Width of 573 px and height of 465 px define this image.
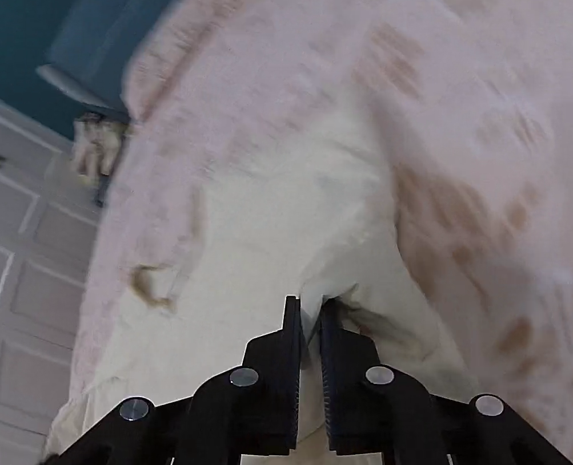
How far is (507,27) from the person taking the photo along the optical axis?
7.15 inches

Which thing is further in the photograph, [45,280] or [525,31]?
[45,280]

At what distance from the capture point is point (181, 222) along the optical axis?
47.2cm

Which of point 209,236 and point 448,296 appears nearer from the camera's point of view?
point 448,296

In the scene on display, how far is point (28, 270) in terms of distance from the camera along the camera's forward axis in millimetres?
1291

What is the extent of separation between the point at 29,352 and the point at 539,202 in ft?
5.232

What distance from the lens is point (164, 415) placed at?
0.073m

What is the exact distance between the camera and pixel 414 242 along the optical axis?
185 mm

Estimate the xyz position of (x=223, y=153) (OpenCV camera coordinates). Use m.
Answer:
(-0.083, -0.104, 0.455)

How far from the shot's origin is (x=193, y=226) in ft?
1.420

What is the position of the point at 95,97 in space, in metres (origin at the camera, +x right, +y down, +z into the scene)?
(-0.965, -0.662, 1.496)

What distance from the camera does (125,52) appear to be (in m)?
1.335

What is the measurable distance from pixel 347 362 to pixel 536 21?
244 millimetres

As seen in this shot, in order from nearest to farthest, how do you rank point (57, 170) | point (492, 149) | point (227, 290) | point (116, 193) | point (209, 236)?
point (492, 149)
point (227, 290)
point (209, 236)
point (116, 193)
point (57, 170)

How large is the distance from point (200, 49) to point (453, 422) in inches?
47.38

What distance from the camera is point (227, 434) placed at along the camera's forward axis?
0.063 meters

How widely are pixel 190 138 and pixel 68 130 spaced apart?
173.3 centimetres

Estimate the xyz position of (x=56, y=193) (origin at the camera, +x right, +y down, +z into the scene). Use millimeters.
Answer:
(-1258, -202, 1635)

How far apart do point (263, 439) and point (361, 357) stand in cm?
3.6

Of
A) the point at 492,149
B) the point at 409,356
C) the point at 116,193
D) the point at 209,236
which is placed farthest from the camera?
the point at 116,193

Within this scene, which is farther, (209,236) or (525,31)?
(209,236)

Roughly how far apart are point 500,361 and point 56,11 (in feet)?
6.594

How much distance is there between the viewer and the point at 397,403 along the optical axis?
69 millimetres
